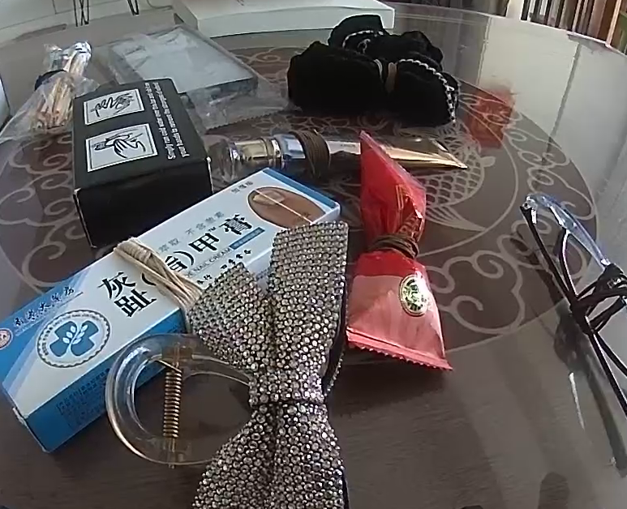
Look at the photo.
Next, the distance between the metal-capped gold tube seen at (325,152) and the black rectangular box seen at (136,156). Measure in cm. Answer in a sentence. The 3D distance between the metal-capped gold tube seen at (325,152) and the black rectangular box seen at (136,156) comes to 8.6 centimetres.
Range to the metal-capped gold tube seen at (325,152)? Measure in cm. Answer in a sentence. The estimated depth of the metal-capped gold tube seen at (325,152) from the camera is 23.4 centimetres.
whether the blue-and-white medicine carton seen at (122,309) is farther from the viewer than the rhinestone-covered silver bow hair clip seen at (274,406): yes
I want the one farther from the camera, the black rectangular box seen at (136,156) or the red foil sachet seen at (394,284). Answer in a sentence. Of the two, the black rectangular box seen at (136,156) and the red foil sachet seen at (394,284), the farther is the black rectangular box.
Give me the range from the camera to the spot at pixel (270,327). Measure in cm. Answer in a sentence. The distance from the camera to the spot at pixel (270,327) comes out to 11.0 centimetres.
